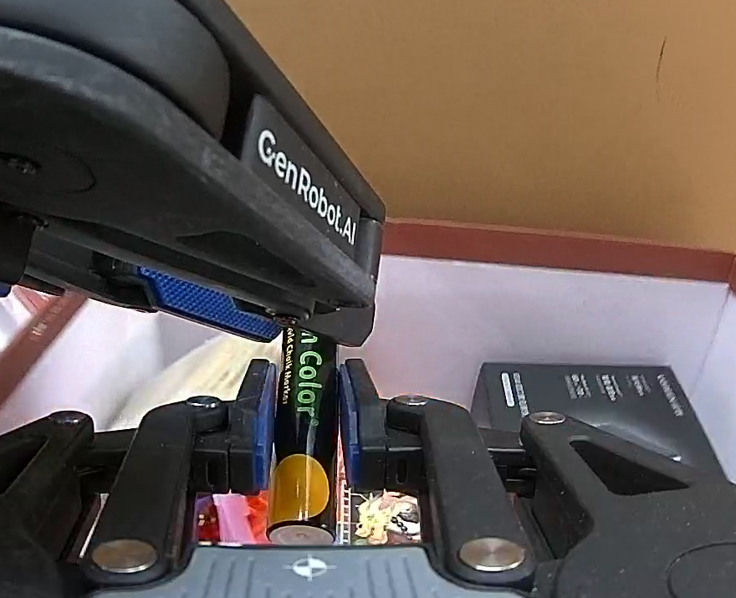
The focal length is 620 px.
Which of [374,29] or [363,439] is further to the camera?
[374,29]

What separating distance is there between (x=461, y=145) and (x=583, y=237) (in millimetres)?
70

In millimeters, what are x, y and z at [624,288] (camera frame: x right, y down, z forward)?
(119, -2, 274)

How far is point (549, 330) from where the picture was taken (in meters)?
0.285

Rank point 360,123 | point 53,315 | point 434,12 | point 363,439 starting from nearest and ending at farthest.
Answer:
1. point 363,439
2. point 53,315
3. point 434,12
4. point 360,123

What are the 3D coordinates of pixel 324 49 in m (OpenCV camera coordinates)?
(-0.018, -0.109, 0.260)

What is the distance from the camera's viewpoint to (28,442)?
0.077m

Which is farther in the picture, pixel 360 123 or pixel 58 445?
pixel 360 123

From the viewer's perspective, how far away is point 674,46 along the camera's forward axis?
25.0 centimetres

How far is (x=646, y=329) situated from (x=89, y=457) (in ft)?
0.865

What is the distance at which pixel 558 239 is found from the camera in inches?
10.52

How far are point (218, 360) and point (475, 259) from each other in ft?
0.387

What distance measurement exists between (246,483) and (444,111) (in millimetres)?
217

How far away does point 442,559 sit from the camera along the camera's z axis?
62mm

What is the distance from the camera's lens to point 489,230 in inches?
10.55

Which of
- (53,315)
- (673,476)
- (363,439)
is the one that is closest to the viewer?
(673,476)

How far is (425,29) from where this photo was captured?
0.831 ft

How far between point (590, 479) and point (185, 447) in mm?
53

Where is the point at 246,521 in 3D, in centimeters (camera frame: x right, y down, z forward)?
(-4.0, 7.6, 20.1)

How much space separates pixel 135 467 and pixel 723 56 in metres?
0.299

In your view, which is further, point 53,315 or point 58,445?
point 53,315

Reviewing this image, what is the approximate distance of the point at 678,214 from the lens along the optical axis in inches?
11.46

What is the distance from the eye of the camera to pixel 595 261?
0.270m
